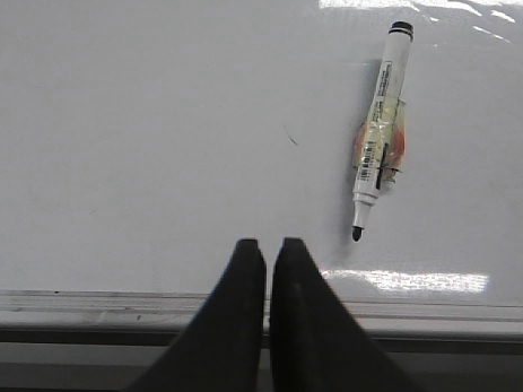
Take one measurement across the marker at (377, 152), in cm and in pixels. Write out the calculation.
True size ≈ 13.0 cm
Endpoints: (363, 229), (403, 22)
Size in pixels = √((403 − 363)² + (229 − 22)²) = 211 px
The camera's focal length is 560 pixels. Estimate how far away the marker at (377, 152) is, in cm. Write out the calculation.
Depth = focal length × true size / size in pixels = 560 × 13.0 / 211 = 34.5 cm
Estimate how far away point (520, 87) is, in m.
0.36
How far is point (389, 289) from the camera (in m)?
0.32
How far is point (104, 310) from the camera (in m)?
0.31
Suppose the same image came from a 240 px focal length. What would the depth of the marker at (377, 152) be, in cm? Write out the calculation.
Depth = focal length × true size / size in pixels = 240 × 13.0 / 211 = 14.8 cm
